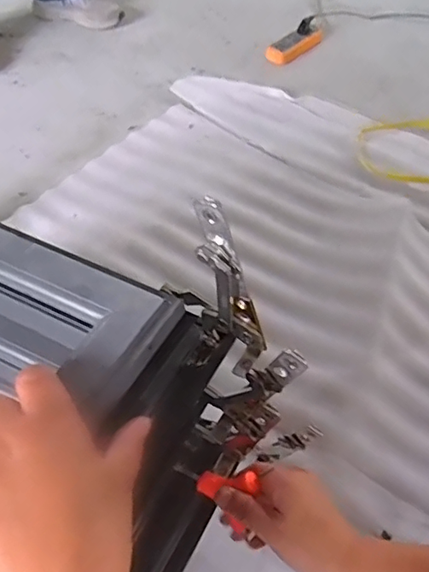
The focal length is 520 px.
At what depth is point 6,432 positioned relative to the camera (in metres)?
0.272

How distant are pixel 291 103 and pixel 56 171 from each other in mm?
561

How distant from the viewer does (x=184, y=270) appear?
3.062 feet

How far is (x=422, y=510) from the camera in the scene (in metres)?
0.641

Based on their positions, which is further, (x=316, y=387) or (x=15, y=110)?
(x=15, y=110)

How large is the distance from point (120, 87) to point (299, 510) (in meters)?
1.195

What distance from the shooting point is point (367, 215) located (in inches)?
37.56

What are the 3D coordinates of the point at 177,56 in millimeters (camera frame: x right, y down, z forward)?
(-95, -645, 1485)

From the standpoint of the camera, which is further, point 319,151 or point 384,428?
point 319,151

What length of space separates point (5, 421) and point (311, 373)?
0.541 m

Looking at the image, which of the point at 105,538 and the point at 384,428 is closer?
the point at 105,538

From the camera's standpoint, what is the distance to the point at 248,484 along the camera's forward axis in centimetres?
44.1

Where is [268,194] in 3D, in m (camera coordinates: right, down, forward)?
(0.115, -0.189, 1.058)

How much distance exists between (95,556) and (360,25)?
4.547ft

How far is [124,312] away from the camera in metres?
0.346

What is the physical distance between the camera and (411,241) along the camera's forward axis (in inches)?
34.47

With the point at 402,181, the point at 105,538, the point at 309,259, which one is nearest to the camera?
the point at 105,538

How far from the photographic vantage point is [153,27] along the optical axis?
63.51 inches

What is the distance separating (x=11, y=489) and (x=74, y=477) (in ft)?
0.088

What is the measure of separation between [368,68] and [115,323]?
1251mm

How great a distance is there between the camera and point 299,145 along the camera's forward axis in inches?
45.11

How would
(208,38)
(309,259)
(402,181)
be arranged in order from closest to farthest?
1. (309,259)
2. (402,181)
3. (208,38)

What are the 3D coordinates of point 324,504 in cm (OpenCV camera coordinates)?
(9.3, 18.2, 42.0)
